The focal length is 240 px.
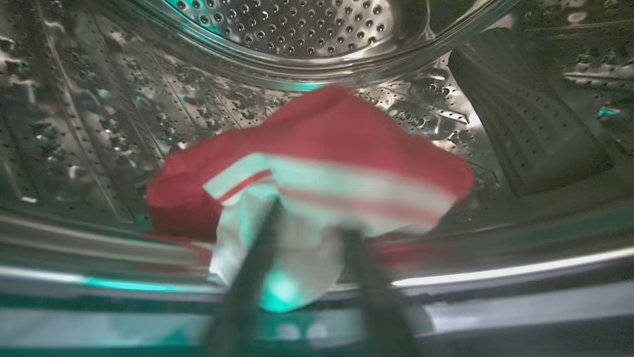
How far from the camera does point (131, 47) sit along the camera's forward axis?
239 mm

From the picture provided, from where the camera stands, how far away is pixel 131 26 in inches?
9.51

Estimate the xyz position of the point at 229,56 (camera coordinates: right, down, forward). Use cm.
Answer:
(-10.7, -14.6, 30.2)

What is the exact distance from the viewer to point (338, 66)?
12.59 inches

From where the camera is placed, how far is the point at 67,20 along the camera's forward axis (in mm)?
198

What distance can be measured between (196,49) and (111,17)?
0.083m

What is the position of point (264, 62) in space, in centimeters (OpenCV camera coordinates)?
(-6.6, -14.3, 31.5)

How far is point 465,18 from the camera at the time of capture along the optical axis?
261mm

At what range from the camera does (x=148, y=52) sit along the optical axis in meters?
0.251

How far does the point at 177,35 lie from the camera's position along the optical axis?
26.9cm

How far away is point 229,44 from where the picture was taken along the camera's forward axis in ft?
0.968
